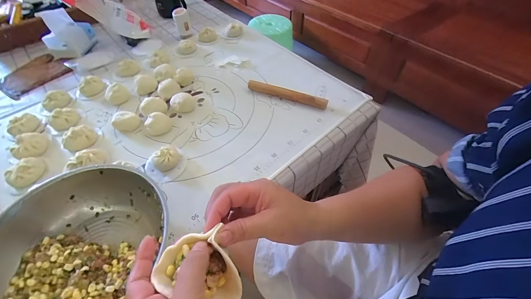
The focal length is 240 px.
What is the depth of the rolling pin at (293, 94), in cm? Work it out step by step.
Endpoints: (247, 83), (327, 105)
Real size ≈ 20.9 cm
Apparent size = √((327 − 247)² + (105 − 83)²) = 83 px
Depth = focal length × real size / apparent size = 240 × 20.9 / 83 = 60.4 cm
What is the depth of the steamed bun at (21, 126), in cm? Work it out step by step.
Endpoints: (6, 129), (40, 121)
Real size ≈ 8.4 cm
Apparent size = √((40 − 6)² + (129 − 121)²) = 35 px
Depth = focal length × real size / apparent size = 240 × 8.4 / 35 = 57.6 cm
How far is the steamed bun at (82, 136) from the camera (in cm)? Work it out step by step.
Endpoints: (61, 143), (96, 132)
Real size ≈ 8.3 cm
Apparent size = √((96 − 61)² + (143 − 132)²) = 37 px
Depth = focal length × real size / apparent size = 240 × 8.3 / 37 = 53.8 cm
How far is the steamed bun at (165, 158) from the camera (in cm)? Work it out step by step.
Endpoints: (154, 167), (177, 150)
Real size ≈ 6.0 cm
Apparent size = √((177 − 154)² + (167 − 150)²) = 29 px
Depth = focal length × real size / apparent size = 240 × 6.0 / 29 = 49.7 cm
